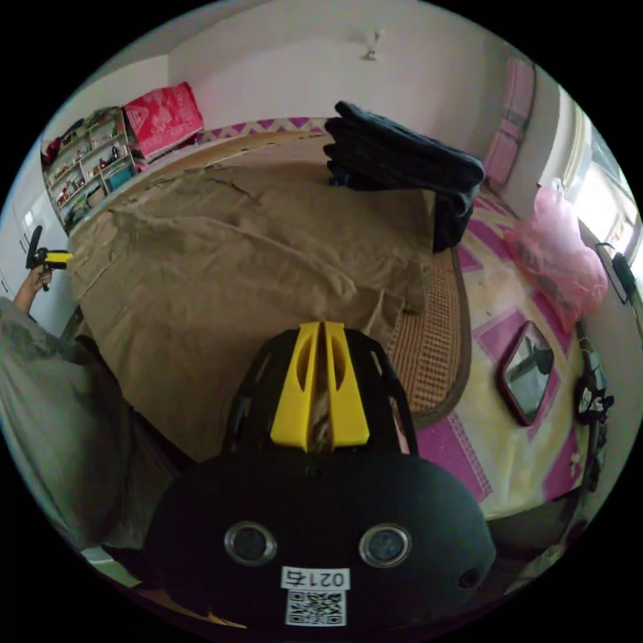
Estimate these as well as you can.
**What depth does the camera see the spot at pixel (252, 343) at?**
Depth: 21.6 centimetres.

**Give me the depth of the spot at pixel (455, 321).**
Looks like 25.0 centimetres.

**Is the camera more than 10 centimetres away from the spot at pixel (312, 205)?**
yep

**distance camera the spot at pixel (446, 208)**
Looks like 28.0 centimetres.

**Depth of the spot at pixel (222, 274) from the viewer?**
It's about 26.5 centimetres away.

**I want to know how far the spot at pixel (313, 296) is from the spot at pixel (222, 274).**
They're about 15.2 centimetres apart.

